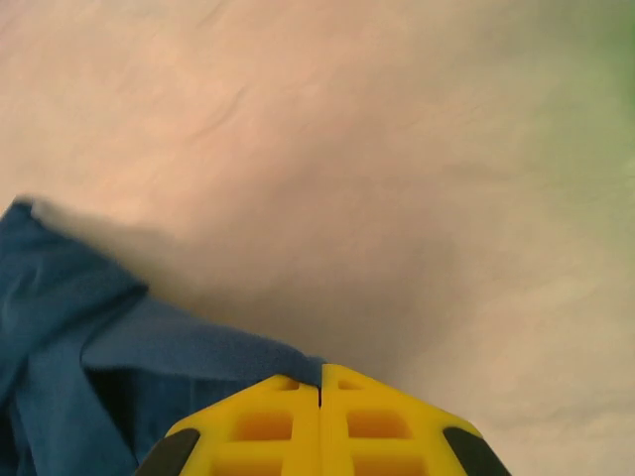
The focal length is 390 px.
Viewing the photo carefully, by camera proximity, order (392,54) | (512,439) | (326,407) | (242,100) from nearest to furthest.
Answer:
(326,407)
(512,439)
(392,54)
(242,100)

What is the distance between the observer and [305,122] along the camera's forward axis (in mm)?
273

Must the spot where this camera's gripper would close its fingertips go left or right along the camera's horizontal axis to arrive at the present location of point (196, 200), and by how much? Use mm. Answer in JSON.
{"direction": "left", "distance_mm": 89}

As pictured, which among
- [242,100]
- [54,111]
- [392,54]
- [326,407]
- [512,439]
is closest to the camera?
[326,407]

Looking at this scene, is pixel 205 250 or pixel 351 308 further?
pixel 205 250

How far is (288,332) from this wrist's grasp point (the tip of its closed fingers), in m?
0.180

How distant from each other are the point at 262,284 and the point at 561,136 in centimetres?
21.0

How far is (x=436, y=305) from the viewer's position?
0.243 meters

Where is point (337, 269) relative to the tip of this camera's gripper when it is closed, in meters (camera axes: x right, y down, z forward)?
(0.015, -0.015, 0.169)

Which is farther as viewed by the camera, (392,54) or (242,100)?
(242,100)

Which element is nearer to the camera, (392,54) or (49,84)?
(392,54)

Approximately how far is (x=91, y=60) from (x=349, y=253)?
27.7 cm

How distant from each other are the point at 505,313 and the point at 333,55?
0.203 m

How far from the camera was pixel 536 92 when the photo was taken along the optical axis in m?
0.232

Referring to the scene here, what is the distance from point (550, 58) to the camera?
0.757 ft

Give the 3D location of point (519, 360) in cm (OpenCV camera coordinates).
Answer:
(12.2, 7.2, 22.8)

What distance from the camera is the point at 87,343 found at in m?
0.263

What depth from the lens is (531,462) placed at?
224 mm

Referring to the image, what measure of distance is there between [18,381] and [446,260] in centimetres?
31.5

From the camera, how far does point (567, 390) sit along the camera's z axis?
221 millimetres

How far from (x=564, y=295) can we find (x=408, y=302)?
88mm

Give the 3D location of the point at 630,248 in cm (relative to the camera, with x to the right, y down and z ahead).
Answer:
(17.7, 0.5, 21.5)

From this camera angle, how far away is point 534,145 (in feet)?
0.758

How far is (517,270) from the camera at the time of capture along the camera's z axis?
0.757 feet

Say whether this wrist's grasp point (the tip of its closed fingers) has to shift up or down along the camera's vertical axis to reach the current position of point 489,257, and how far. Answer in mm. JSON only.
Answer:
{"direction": "up", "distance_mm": 24}

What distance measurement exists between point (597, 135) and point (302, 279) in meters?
0.198

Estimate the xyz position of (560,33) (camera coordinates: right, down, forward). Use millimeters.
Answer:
(147, -123, 230)
